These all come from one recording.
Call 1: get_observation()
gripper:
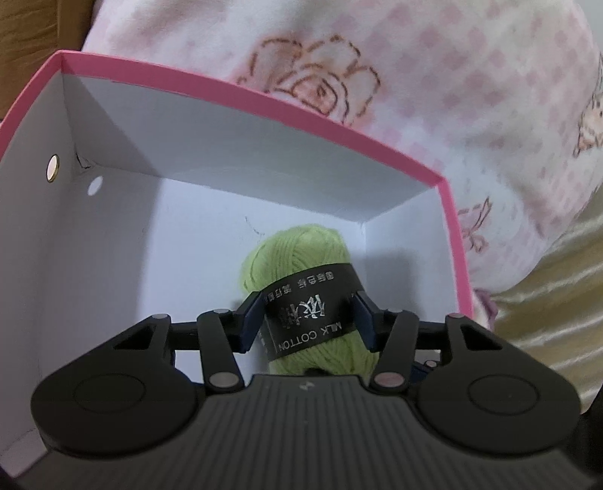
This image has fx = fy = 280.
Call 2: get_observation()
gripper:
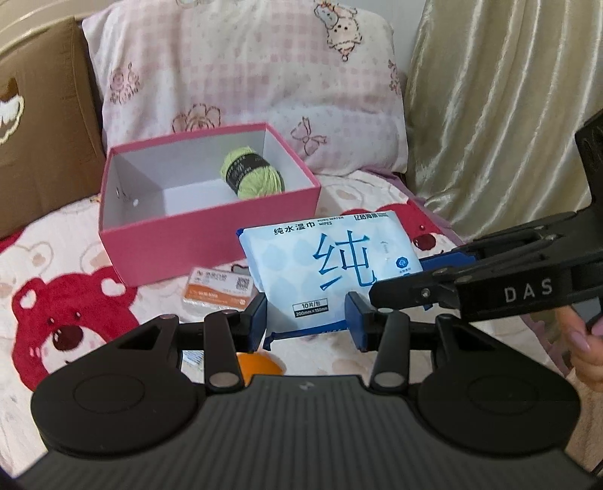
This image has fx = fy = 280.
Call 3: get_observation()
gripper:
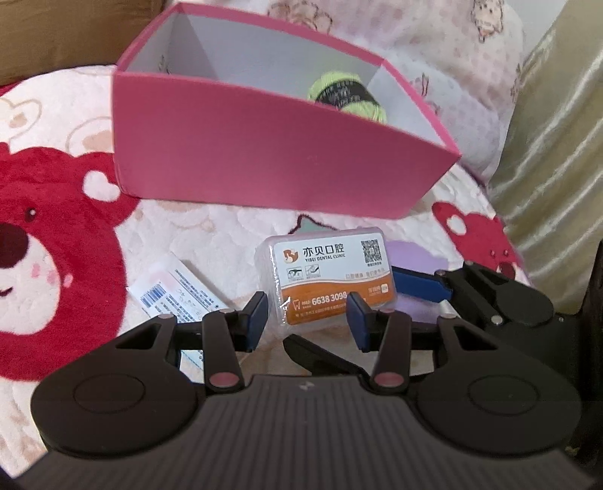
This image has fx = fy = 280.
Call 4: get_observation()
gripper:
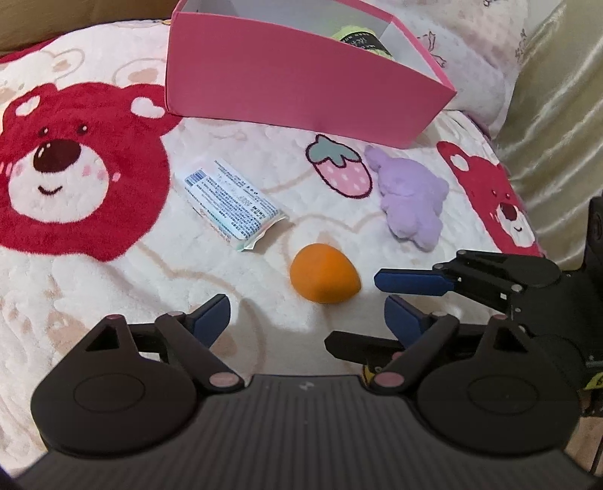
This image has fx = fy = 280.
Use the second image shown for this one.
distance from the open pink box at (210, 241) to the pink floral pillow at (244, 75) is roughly 31.3 cm
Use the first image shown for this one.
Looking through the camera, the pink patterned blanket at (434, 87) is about 17.6 cm away.
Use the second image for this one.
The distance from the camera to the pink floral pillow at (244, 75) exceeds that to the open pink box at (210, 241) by 10.7 cm.
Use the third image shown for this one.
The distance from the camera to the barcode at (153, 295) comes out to 14.8 cm.
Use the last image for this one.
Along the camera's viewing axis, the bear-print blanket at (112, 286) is 14.7 cm out.
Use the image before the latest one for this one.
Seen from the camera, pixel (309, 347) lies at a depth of 13.9 cm.
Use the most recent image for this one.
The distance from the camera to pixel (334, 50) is 19.4 cm.
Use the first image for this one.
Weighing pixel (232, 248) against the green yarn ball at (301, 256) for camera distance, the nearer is the green yarn ball at (301, 256).
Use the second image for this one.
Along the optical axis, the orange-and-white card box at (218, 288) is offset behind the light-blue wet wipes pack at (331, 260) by 16.3 cm.
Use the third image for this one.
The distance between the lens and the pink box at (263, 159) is 19.2 cm.
